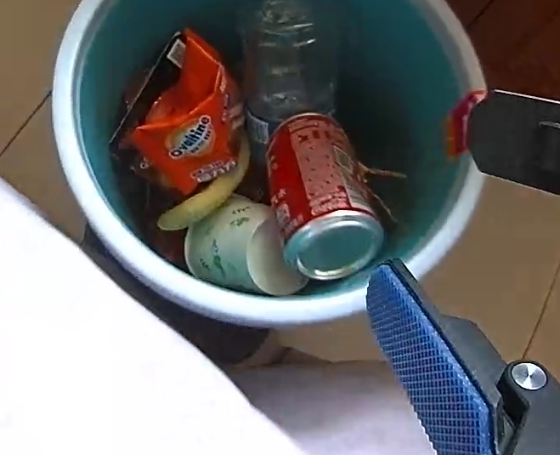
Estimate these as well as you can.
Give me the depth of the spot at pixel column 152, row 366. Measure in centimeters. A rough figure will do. Approx. 16 centimeters
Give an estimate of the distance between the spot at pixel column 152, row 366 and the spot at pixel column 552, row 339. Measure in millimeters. Approx. 739 millimeters
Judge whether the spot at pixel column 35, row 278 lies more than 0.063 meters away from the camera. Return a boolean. True
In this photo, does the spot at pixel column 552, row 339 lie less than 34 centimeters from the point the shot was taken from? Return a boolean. False
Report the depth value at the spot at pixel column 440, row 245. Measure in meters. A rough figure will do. Approx. 0.25 meters
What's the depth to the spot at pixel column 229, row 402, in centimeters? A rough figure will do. Approx. 16 centimeters
